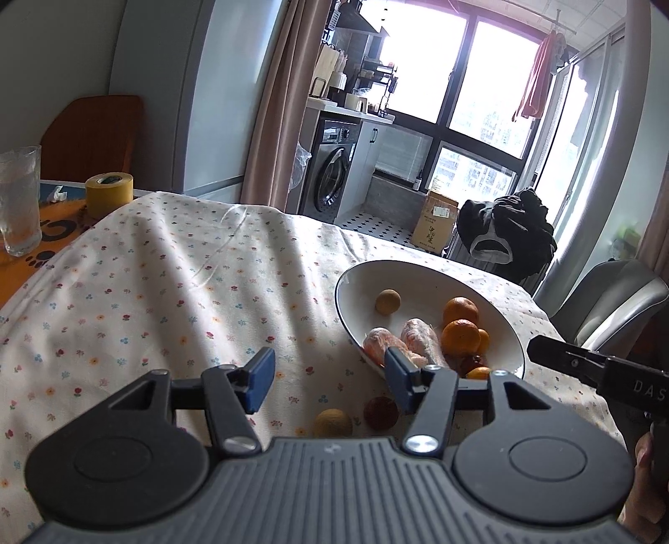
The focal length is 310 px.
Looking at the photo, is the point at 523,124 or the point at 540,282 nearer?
the point at 540,282

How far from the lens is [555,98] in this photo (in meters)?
1.492

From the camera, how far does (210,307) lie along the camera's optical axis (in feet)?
0.902

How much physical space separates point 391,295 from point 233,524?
298mm

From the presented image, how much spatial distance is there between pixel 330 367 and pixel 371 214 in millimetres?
2714

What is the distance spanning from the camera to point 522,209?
3.527 feet

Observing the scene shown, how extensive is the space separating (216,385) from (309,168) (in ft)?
5.380

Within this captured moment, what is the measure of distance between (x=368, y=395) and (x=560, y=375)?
28.3cm

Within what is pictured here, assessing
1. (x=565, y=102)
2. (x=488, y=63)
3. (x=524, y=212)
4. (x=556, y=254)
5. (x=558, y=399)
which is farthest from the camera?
(x=488, y=63)

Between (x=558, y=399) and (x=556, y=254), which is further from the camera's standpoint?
(x=556, y=254)

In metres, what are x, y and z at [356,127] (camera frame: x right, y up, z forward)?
(0.172, 1.014, 1.912)

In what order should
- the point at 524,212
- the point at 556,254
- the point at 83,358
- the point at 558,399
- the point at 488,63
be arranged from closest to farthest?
the point at 83,358 < the point at 558,399 < the point at 524,212 < the point at 556,254 < the point at 488,63

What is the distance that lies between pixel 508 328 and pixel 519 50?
9.219ft

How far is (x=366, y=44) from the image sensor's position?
2235 mm

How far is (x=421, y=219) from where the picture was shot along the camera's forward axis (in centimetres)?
240.8

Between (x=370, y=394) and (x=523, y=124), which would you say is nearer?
(x=370, y=394)

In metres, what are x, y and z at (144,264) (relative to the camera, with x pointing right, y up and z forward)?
(-0.202, 0.016, 0.295)

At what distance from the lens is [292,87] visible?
3.456 ft

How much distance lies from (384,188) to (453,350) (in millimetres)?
2634

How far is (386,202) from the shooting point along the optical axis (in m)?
2.774

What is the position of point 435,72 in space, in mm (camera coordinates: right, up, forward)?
(931, 1840, 2208)

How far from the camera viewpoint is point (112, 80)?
791mm

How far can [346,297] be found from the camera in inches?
11.66
